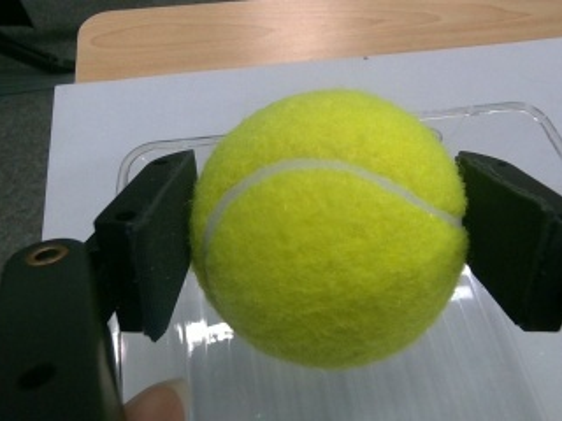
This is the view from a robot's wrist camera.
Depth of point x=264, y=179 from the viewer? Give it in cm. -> 8
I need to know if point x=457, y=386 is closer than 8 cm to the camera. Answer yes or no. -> No.
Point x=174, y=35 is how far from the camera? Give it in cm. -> 30
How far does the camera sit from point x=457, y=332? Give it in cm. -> 17
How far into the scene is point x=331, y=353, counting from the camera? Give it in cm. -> 9
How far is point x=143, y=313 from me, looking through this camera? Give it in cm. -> 8
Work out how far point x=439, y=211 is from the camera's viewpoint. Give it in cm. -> 9
